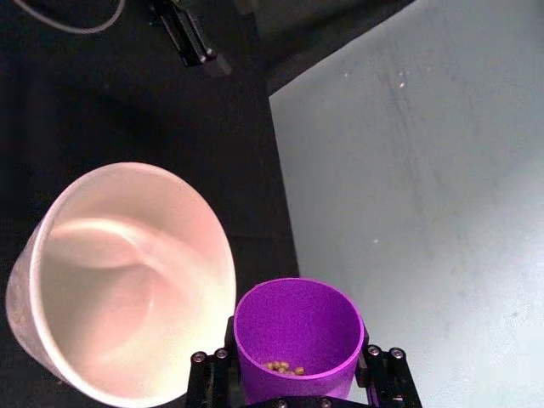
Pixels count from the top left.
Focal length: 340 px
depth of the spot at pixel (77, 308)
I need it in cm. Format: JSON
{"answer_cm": 22.3}
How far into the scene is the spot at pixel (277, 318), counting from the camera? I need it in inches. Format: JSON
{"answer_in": 6.4}
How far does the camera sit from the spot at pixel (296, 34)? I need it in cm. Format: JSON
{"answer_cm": 75.6}
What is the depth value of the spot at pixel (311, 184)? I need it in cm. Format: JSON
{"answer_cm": 81.7}
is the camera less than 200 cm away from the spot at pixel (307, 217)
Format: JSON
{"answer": true}
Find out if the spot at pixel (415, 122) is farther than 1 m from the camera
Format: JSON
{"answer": false}
